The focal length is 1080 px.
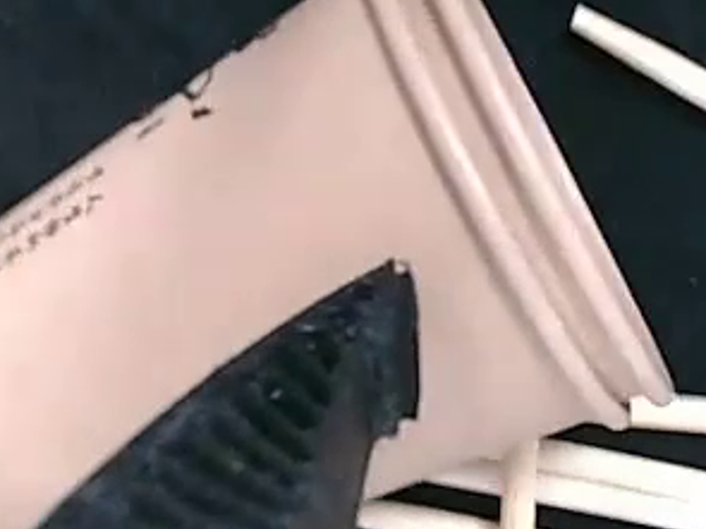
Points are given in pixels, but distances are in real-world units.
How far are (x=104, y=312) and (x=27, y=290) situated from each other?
0.046 ft

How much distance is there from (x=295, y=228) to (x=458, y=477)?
2.51 inches

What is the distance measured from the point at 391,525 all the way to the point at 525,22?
3.65 inches

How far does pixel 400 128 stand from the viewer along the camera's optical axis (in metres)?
0.152

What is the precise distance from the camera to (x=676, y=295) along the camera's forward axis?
7.50 inches

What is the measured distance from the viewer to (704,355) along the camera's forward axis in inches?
7.56

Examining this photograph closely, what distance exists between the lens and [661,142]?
0.186 meters

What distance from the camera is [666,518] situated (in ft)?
0.645

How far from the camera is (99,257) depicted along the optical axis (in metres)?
0.175

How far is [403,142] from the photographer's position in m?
0.152

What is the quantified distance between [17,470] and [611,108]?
11.2 cm

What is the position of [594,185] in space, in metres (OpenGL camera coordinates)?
(0.043, 0.014, -0.188)

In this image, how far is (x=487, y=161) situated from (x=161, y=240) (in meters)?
0.054

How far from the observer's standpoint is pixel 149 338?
17.1cm

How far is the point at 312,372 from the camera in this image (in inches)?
4.59

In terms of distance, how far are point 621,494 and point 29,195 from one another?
0.384 ft

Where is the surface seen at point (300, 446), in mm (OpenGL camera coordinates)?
(-5, -17, -108)

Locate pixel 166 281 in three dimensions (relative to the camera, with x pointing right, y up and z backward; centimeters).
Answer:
(-2.8, -0.2, -17.0)
